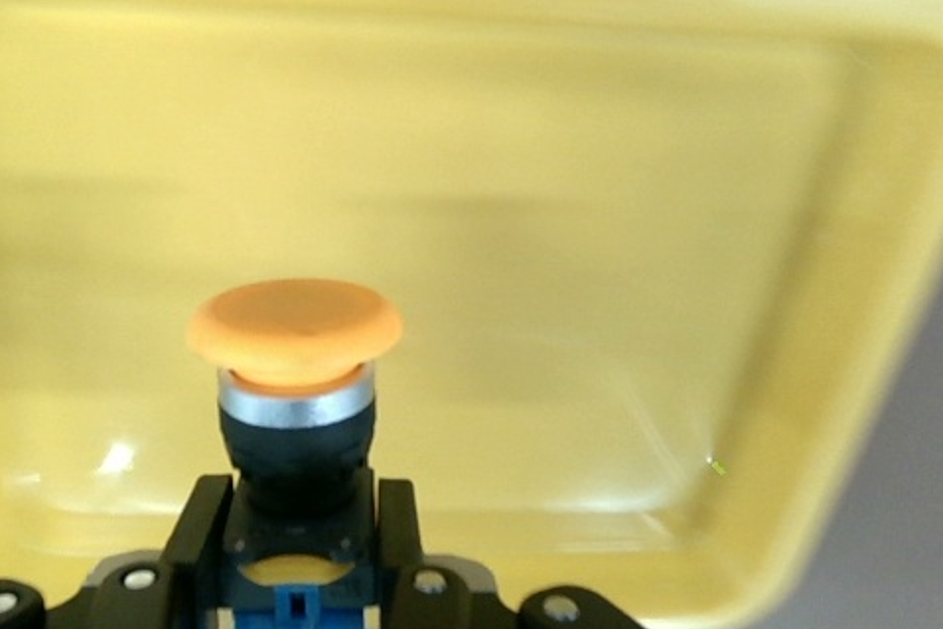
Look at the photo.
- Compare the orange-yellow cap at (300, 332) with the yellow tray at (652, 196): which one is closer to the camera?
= orange-yellow cap
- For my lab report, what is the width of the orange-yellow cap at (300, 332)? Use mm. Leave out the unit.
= 39
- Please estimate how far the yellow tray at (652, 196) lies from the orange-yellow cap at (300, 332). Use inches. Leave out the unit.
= 6.4
